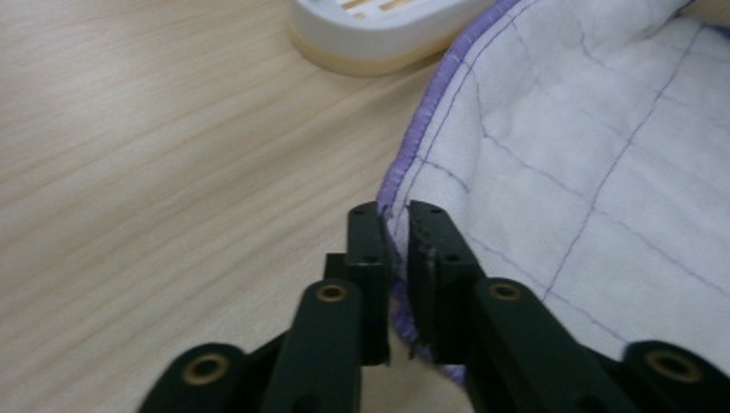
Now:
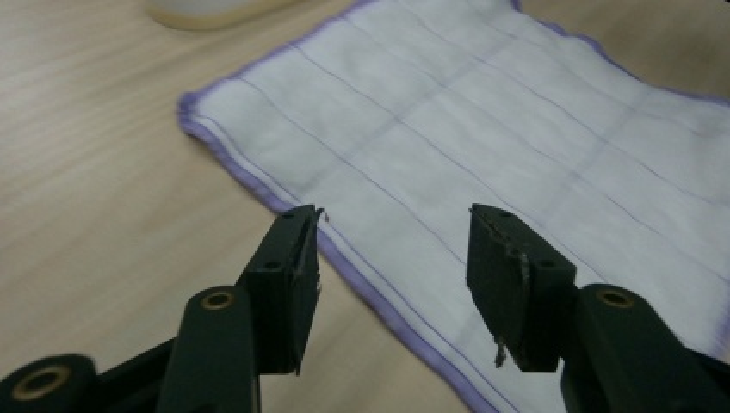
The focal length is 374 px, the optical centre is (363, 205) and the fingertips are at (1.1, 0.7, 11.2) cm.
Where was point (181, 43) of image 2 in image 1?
[343, 95]
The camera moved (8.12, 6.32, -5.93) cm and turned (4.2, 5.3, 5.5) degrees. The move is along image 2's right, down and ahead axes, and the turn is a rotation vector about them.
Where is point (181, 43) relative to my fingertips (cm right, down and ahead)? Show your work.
In image 1: (343, 95)
Lens distortion: small
With the camera's turn undone = (343, 95) rotated by (-4.2, -5.3, -5.5) degrees = (300, 127)
Shift in x = 300 - 181 = 119 px
Pixels from centre = 300 - 363 = -63 px
Depth = (focal length × move right - pixels from centre × move ahead) / shift = (374 × 8.12 - (-63) × (-5.93)) / 119 = (3036.88 - 373.59) / 119 = 2663.29 / 119 = 22.4 cm
Right of the camera = (x - centre x) × depth / focal length = (181 - 363) × 22.4 / 374 = -10.9 cm
Down from the camera = (y - centre y) × depth / focal length = (43 - 205) × 22.4 / 374 = -9.7 cm
From the fingertips = (right, down, depth) - fingertips = (-10.9, -9.7, 22.4) - (1.1, 0.7, 11.2) = (-12.0, -10.4, 11.2) cm
Between the fingers? no
